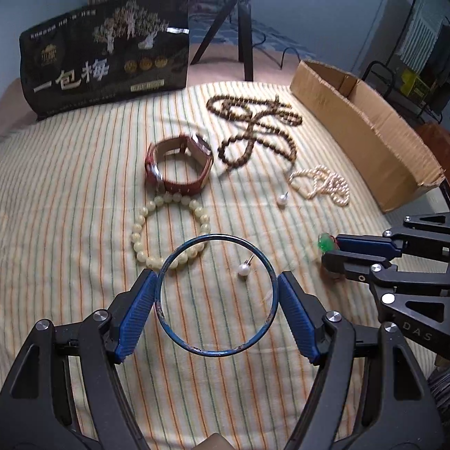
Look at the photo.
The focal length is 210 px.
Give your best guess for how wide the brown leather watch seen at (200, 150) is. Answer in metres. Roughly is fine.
I'd estimate 0.06 m.
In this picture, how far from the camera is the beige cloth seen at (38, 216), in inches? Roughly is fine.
About 6 in.
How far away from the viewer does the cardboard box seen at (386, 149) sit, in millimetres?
162 mm, roughly.
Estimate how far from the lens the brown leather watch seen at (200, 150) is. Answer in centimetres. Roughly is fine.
It's about 18 cm away.
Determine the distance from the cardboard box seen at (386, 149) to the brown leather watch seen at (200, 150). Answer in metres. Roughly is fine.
roughly 0.19 m
